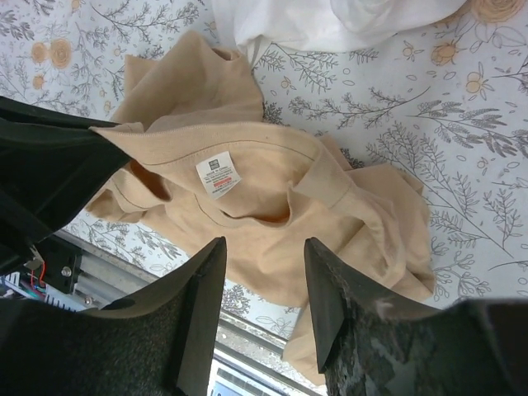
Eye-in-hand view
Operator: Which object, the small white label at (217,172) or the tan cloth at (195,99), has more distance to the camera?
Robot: the tan cloth
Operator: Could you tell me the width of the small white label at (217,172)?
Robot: 2.4 centimeters
